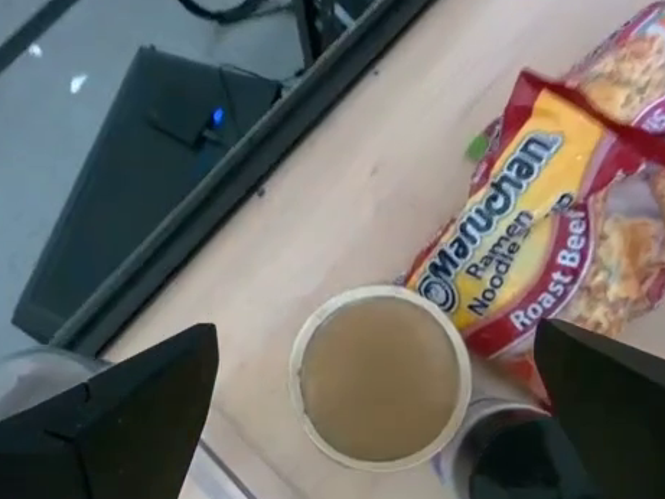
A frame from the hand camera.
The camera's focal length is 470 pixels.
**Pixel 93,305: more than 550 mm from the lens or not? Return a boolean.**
False

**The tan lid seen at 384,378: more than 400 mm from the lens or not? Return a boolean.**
False

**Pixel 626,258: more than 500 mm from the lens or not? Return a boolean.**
False

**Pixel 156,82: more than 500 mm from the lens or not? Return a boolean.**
True

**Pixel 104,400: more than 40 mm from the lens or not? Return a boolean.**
True

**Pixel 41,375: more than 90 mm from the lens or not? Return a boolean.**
True

